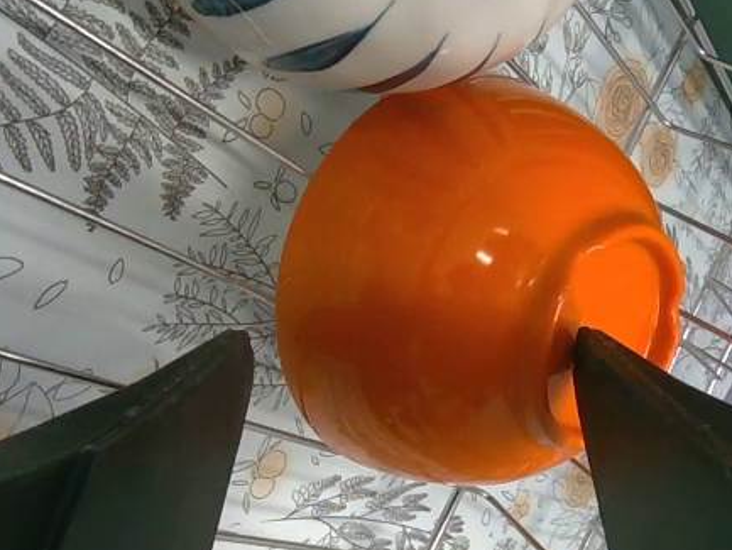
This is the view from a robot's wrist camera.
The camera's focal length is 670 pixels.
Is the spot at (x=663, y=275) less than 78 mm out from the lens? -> nope
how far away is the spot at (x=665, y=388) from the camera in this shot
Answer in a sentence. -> From the viewpoint of this photo, the spot at (x=665, y=388) is 102 mm away.
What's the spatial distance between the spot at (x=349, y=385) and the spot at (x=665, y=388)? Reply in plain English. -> Straight-line distance, the spot at (x=349, y=385) to the spot at (x=665, y=388): 66 mm.
